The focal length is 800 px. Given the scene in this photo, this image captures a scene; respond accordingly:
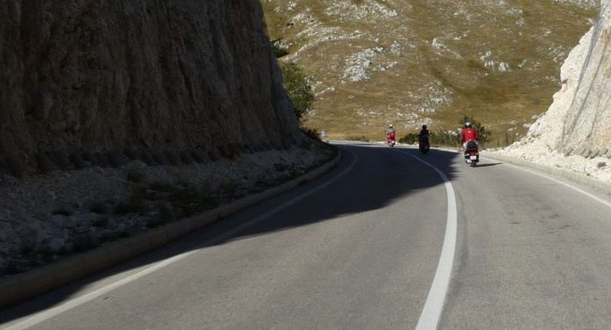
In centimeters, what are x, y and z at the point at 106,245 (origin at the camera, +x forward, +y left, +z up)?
(1013, 240, -96)

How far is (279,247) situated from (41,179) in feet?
15.9

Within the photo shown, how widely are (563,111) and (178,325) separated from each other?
3649 centimetres

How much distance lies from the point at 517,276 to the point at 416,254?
5.78 feet

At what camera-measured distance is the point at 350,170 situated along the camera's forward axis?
28.2 m

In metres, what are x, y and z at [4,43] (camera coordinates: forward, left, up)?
(13.60, 4.93, 2.04)

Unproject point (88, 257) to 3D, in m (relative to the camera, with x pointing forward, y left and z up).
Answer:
(9.42, 2.42, -1.02)

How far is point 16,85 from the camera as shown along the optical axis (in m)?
13.9

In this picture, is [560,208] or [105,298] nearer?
[105,298]

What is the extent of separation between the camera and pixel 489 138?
59.1 m

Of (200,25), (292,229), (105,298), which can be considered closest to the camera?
(105,298)

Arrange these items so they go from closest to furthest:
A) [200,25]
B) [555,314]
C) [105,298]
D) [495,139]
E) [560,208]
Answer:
[555,314] < [105,298] < [560,208] < [200,25] < [495,139]

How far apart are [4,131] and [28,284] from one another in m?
5.61

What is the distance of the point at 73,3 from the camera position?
15659 millimetres

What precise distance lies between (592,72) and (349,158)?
12.0 meters

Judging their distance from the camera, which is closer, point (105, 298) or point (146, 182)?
point (105, 298)

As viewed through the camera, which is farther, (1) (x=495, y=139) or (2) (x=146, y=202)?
(1) (x=495, y=139)

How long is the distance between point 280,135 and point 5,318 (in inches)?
949

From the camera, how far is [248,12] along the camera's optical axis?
30226mm

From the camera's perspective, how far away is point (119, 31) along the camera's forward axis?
18022 mm

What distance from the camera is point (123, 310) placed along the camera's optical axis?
7413 millimetres

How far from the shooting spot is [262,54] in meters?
31.4

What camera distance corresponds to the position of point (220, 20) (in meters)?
26.3
